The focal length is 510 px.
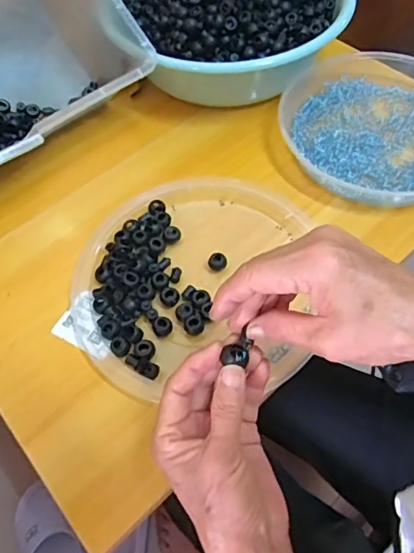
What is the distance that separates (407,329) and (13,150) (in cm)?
37.6

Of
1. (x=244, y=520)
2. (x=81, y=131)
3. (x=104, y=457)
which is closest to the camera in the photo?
(x=244, y=520)

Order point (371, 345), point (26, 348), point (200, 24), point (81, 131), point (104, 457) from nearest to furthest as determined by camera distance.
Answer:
point (371, 345)
point (104, 457)
point (26, 348)
point (200, 24)
point (81, 131)

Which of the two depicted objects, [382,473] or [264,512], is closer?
[264,512]

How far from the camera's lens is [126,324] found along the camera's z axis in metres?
0.46

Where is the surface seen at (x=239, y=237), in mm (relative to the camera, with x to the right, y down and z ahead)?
(33, -41, 521)

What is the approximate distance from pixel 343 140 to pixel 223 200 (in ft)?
0.51

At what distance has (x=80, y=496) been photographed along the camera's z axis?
15.84 inches

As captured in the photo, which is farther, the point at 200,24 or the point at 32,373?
the point at 200,24

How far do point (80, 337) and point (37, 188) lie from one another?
216mm

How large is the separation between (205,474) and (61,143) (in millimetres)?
445

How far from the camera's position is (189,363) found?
0.33m

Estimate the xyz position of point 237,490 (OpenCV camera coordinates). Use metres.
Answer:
(0.017, 0.118, 0.301)

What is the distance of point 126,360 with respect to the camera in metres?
0.45

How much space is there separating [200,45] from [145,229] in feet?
0.70

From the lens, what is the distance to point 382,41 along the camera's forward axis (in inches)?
60.36

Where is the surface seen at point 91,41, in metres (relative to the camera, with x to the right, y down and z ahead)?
(-0.139, -0.284, 0.593)

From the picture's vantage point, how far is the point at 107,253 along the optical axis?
0.51 metres

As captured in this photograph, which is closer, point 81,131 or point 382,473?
point 382,473

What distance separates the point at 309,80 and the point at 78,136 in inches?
11.41

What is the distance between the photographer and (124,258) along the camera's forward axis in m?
0.49

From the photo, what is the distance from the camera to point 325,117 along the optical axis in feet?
1.92

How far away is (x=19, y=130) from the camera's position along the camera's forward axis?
581 mm
